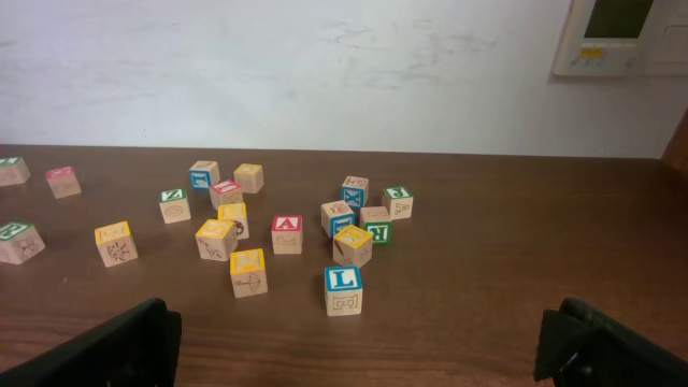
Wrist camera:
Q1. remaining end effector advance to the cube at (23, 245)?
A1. ~23.1 cm

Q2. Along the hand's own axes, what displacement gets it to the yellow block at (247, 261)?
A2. Left by 8.7 cm, down by 12.1 cm, forward by 19.4 cm

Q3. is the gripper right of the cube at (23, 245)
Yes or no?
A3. Yes

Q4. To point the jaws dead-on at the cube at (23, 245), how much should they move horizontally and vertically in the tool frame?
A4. Left by 33.4 cm, down by 12.9 cm

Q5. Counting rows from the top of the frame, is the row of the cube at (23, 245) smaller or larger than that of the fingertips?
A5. Smaller

